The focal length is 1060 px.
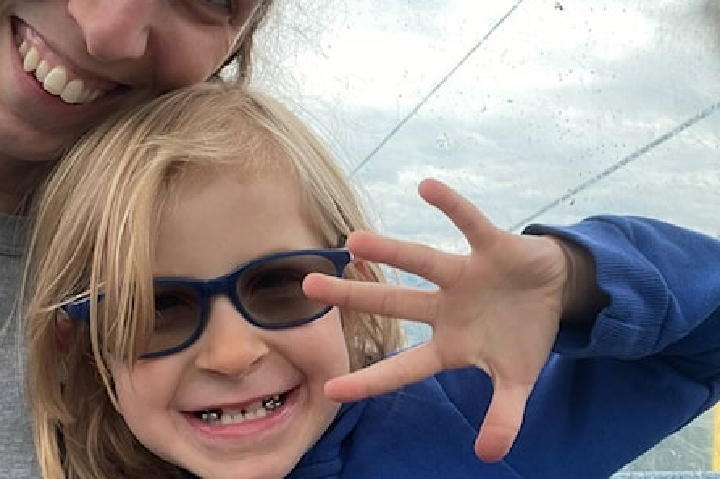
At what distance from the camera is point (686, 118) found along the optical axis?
1.34 m

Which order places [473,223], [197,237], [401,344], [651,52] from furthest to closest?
[651,52] > [401,344] > [197,237] > [473,223]

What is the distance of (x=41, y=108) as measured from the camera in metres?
0.73

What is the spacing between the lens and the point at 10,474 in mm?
735

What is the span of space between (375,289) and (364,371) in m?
0.05

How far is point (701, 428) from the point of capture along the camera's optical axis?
137 cm

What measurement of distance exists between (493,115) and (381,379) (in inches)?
26.8

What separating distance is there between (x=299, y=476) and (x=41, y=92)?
318mm

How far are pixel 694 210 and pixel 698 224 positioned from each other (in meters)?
0.02

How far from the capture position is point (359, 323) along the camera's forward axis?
0.84 m

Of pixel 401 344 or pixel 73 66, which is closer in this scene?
pixel 73 66

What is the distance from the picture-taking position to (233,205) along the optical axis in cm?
73

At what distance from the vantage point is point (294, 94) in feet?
3.42

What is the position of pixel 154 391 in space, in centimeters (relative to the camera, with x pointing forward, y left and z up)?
(72, 13, -10)

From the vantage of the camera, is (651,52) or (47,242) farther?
(651,52)

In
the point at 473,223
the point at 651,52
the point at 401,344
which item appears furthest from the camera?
the point at 651,52

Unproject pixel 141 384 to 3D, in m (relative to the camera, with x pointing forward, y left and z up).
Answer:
(0.72, 0.14, -0.10)

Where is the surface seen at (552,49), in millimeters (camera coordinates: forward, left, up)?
(1257, -231, 229)

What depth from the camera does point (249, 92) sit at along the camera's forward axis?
82 cm

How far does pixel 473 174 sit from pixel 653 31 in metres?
0.32

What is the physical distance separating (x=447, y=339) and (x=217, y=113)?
0.83 ft

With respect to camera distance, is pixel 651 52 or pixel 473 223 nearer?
pixel 473 223

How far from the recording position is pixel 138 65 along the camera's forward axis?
2.44ft
